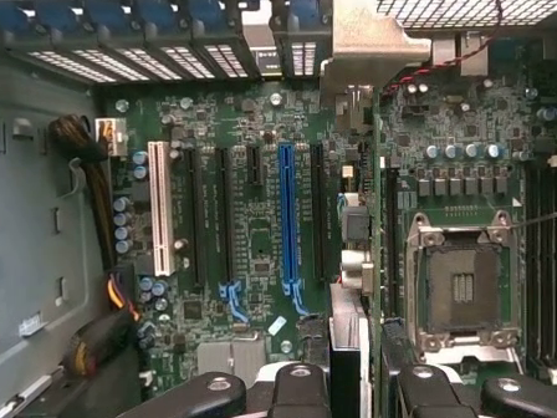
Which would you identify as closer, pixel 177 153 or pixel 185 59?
pixel 185 59

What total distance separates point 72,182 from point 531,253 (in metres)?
0.294

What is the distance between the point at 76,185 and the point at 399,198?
19.6cm

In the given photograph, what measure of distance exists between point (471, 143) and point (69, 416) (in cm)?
27.6

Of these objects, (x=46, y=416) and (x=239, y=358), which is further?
(x=239, y=358)

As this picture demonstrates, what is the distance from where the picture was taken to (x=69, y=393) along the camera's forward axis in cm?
24.9

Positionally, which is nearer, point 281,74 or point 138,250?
point 281,74

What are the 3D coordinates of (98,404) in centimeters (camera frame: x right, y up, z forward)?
(-9.3, -10.2, 26.6)

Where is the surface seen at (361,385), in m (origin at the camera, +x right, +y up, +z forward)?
(0.022, -0.046, 0.128)

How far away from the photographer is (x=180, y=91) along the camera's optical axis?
12.71 inches

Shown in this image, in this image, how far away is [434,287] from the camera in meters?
0.322

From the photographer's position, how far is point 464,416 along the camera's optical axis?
8.6 cm

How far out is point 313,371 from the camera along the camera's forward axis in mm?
111

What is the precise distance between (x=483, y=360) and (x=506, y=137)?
149mm

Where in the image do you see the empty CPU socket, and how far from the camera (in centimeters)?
(460,287), 32.1 centimeters

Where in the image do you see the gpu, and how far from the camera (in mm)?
[349, 368], 131 mm

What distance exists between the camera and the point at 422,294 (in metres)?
0.323

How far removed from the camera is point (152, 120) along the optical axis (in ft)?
1.067

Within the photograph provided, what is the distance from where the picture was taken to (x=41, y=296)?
259 mm
